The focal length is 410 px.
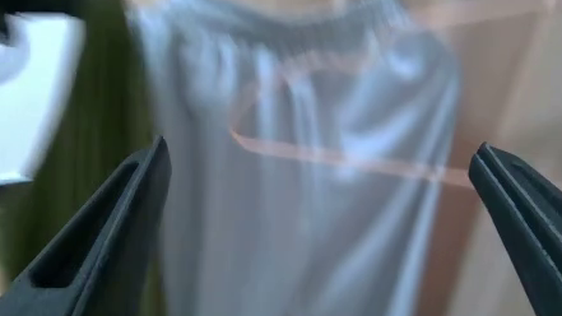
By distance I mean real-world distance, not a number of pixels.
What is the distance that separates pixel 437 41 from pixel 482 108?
0.099 m

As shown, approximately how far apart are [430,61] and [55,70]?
1506 mm

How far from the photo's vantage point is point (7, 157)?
1.604 metres

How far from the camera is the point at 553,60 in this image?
427 millimetres

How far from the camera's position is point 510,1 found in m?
0.444

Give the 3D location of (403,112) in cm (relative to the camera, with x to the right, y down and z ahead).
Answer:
(16.1, -5.9, 53.3)

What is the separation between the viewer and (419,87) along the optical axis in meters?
0.523

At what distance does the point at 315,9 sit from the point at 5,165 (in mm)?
1518

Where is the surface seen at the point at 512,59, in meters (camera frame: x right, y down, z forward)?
(0.261, -0.111, 0.454)

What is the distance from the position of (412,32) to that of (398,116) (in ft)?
0.351

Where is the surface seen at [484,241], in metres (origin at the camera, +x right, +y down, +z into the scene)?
(0.267, 0.109, 0.521)

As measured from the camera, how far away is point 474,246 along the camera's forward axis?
1.745 feet

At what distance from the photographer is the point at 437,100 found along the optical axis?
0.513 meters

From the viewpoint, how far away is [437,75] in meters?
0.512

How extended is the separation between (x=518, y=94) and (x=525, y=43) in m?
0.056

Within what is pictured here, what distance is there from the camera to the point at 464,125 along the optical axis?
50.6 cm

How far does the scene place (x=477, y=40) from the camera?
0.476 metres
